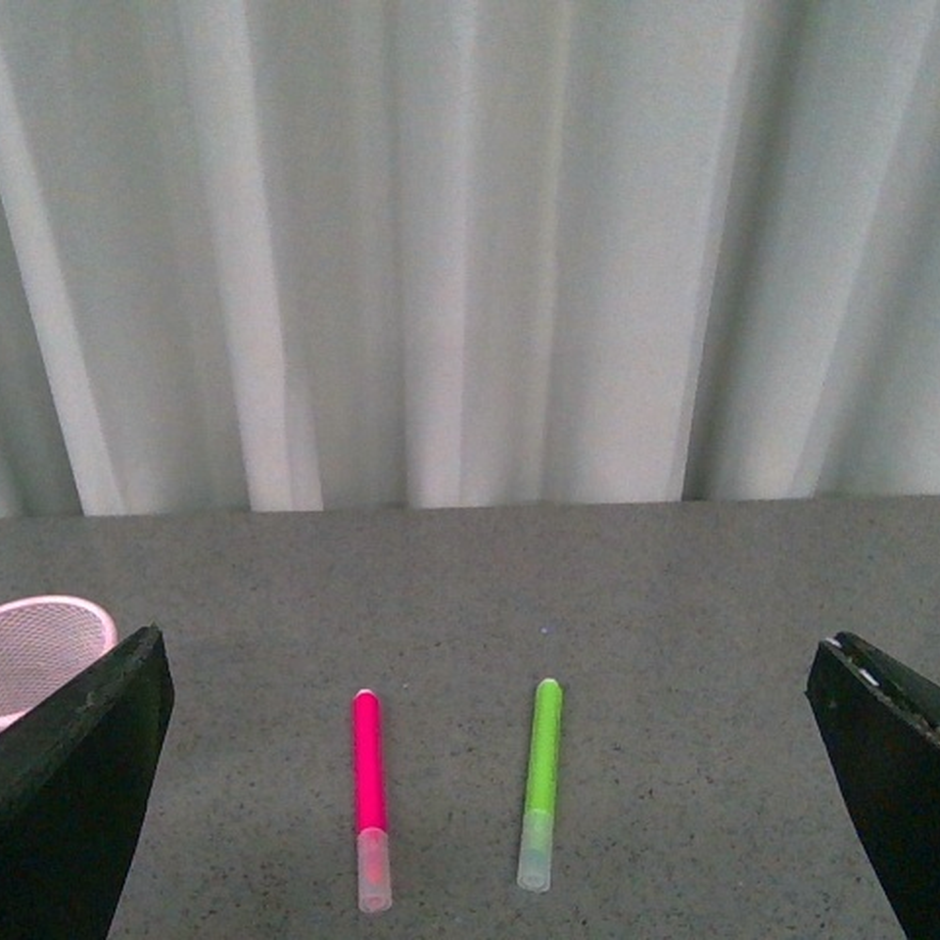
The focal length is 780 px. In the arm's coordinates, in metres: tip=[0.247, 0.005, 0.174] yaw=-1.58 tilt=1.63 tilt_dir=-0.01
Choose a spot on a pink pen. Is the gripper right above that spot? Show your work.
Pink pen: pixel (369, 774)
Going straight down, the gripper lands: below the picture
Error right in the picture ≈ -0.041 m
Error up in the picture ≈ 0.225 m
Picture right, in the arm's axes = (cos(yaw), sin(yaw)) = (cos(-1.58), sin(-1.58)) = (-0.009, -1.000)
Picture up, in the arm's axes = (-sin(yaw), cos(yaw)) = (1.000, -0.009)
Move = error right * picture right + error up * picture up = -0.041 * (-0.009, -1.000) + 0.225 * (1.000, -0.009) = (0.225, 0.039) m
Goal = tip + move = (0.247, 0.005) + (0.225, 0.039) = (0.472, 0.044) m
Length of the move = sqrt(0.225^2 + 0.039^2) = 0.228 m
Lined up (within 0.02 m)? 0.228 >= 0.02, so no
